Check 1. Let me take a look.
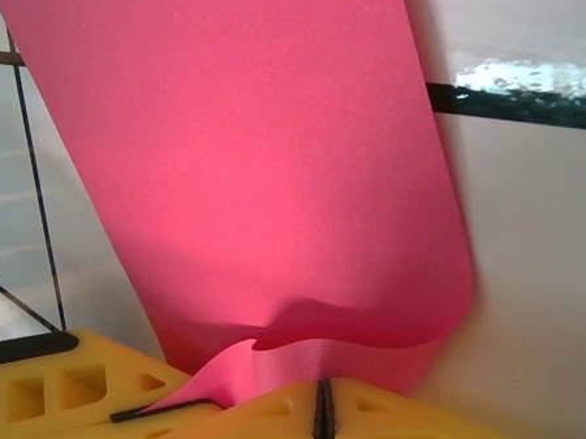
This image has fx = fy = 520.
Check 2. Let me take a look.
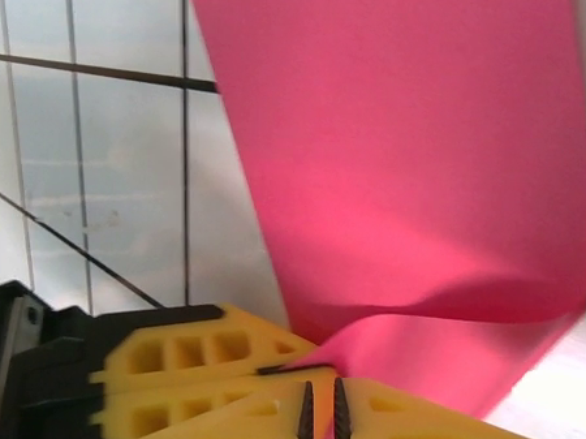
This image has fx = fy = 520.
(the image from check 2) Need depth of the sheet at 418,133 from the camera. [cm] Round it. 12
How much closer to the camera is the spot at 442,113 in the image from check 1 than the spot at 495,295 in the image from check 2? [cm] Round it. 4
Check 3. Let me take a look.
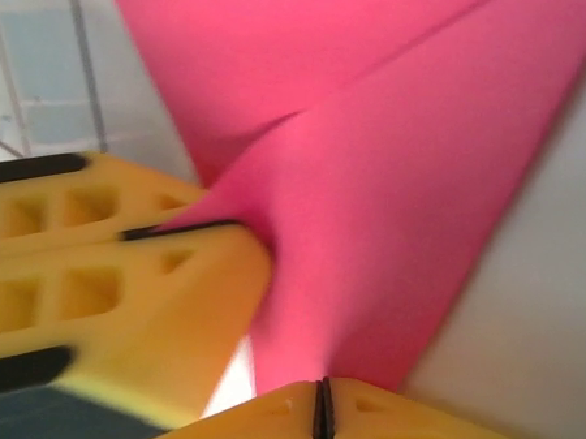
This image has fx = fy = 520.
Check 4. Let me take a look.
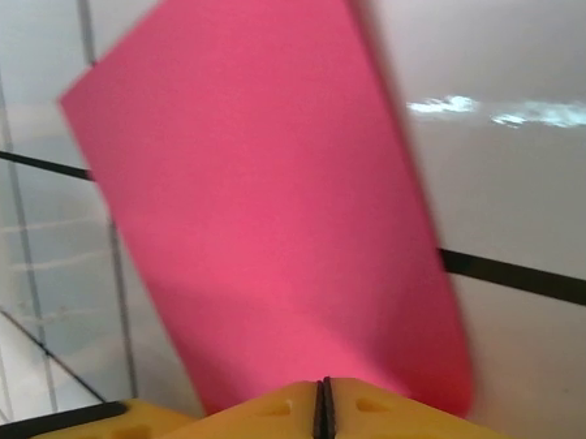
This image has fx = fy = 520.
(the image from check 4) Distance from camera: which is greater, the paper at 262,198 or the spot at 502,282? paper at 262,198
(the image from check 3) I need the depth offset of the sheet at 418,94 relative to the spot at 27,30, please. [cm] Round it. -12
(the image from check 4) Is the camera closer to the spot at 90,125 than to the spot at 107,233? Yes.
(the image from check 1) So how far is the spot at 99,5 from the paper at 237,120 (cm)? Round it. 4
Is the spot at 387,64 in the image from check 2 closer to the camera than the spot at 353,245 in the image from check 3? No.
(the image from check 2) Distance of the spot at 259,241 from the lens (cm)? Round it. 18
